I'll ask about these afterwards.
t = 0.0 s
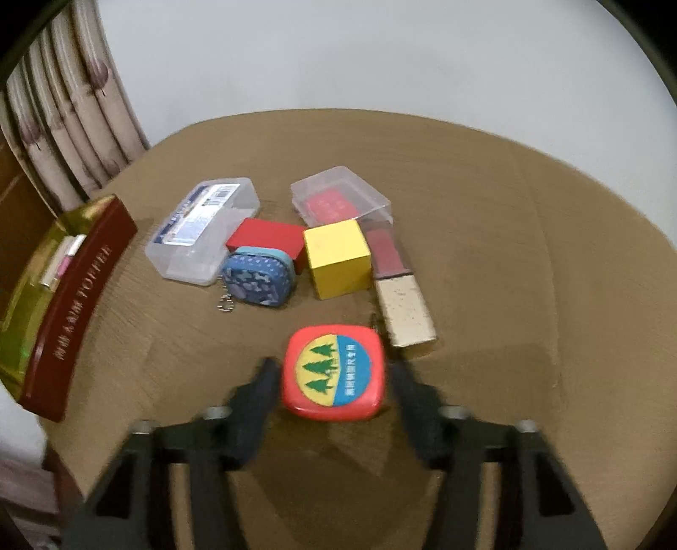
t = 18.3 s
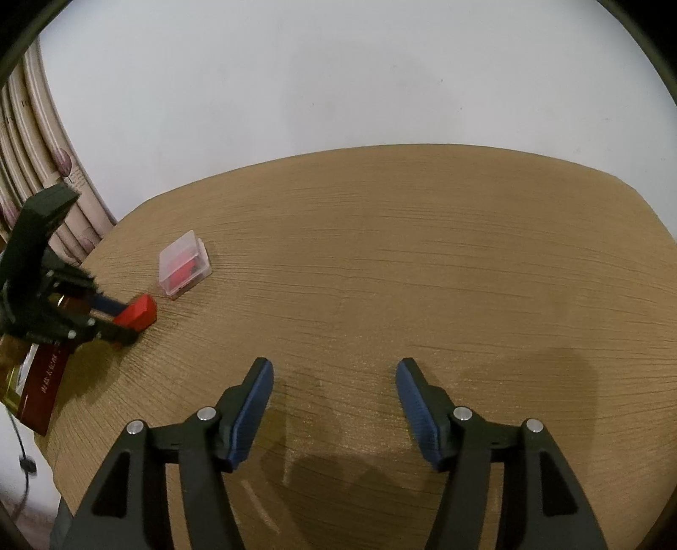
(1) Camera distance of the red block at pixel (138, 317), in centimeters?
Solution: Looking through the camera, the red block at pixel (138, 317) is about 17.7 centimeters away.
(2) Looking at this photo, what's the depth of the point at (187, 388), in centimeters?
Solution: The distance from the camera to the point at (187, 388) is 13.4 centimeters.
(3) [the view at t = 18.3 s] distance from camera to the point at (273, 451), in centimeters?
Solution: The depth of the point at (273, 451) is 10.2 centimeters.
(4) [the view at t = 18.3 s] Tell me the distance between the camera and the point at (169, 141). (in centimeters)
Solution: Measured from the camera, the point at (169, 141) is 43.6 centimeters away.
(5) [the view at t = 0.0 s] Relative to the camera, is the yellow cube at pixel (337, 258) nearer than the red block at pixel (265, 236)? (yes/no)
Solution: yes
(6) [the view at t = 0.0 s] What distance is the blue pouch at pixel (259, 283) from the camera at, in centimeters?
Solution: Measured from the camera, the blue pouch at pixel (259, 283) is 13.4 centimeters away.
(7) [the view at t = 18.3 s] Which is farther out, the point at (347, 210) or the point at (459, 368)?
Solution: Of the point at (347, 210) and the point at (459, 368), the one sitting further away is the point at (347, 210).
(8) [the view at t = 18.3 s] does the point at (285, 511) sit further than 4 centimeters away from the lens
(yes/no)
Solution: yes
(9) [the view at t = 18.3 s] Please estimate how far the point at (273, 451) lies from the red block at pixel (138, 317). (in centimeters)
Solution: Straight-line distance, the point at (273, 451) to the red block at pixel (138, 317): 16.6 centimeters.
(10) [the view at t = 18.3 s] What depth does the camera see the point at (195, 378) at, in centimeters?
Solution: In camera coordinates, the point at (195, 378) has a depth of 13.9 centimeters.
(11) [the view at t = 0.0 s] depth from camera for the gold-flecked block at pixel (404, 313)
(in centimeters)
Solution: The gold-flecked block at pixel (404, 313) appears at a camera distance of 11.8 centimeters.
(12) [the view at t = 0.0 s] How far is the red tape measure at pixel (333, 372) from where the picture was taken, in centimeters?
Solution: The estimated depth of the red tape measure at pixel (333, 372) from the camera is 10.9 centimeters.
